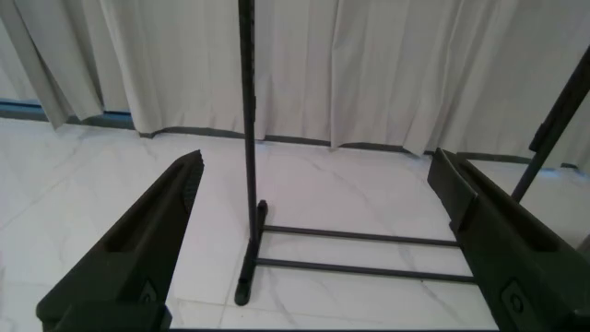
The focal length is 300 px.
Point x=53, y=28 appears at a camera distance of 127 cm.
For point x=466, y=313 versus point x=57, y=142, the deeper object is point x=57, y=142.
Between point x=466, y=313 and point x=371, y=158, the distance is 80 cm.
Measured from the camera, the closer of point x=17, y=312 and point x=265, y=24 is point x=17, y=312.
The Euclidean distance from point x=53, y=28 to point x=265, y=24 measures 91 cm.
The Euclidean distance from point x=57, y=142 to point x=17, y=312 measures 95 cm.
The camera is separated from point x=371, y=158 by 148 cm.
The distance between the camera and point x=491, y=148 comes out to 149 cm.
